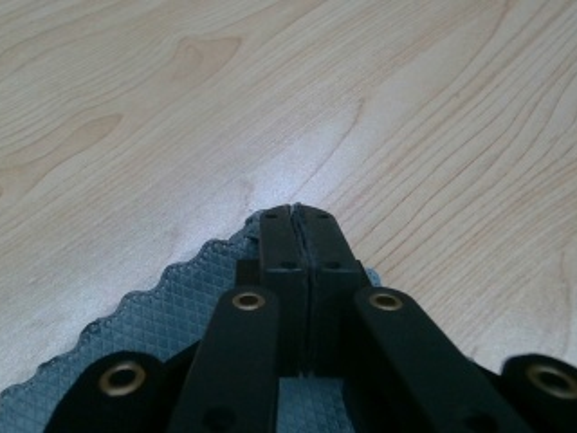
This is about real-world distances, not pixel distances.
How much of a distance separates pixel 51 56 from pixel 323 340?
0.555 feet

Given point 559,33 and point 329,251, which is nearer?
point 329,251

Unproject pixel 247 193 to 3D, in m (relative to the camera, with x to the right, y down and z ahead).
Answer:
(-0.016, -0.008, 0.146)

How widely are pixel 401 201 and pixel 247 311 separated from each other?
0.099 metres

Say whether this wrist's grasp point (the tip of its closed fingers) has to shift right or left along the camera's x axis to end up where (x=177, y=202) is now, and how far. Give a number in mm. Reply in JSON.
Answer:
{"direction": "left", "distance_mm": 41}

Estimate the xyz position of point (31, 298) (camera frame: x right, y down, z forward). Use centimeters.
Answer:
(-8.5, 2.7, 12.1)

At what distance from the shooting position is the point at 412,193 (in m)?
0.154

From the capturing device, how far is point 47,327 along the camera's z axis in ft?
0.386

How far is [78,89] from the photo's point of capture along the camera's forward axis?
0.158 meters

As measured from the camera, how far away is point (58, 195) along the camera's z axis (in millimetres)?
137

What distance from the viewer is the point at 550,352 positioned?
0.441ft

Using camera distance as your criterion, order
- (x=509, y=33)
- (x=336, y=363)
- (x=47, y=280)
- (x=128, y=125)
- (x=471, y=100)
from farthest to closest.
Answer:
(x=509, y=33) → (x=471, y=100) → (x=128, y=125) → (x=47, y=280) → (x=336, y=363)

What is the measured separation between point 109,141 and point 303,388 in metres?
0.117

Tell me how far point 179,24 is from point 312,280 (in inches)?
6.04

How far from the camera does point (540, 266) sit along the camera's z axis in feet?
0.484

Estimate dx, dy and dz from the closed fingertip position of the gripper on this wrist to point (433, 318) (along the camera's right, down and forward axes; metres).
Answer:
(0.048, 0.027, 0.021)

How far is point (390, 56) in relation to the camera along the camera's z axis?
185mm

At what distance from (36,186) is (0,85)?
2.19 inches

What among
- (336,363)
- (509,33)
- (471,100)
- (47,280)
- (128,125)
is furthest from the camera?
(509,33)

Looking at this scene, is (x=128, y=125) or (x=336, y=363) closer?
(x=336, y=363)

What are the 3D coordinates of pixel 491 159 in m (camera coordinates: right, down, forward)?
(0.082, -0.023, 0.166)

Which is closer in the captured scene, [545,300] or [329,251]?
[329,251]

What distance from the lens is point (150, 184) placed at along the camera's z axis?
0.143 metres

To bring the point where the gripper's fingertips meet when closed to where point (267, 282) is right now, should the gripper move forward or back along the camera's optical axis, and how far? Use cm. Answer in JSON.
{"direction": "back", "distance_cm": 3.1}

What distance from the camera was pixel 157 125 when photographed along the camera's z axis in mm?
154

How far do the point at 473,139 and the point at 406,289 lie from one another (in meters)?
0.074

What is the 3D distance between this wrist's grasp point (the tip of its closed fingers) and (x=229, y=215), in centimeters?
3.7
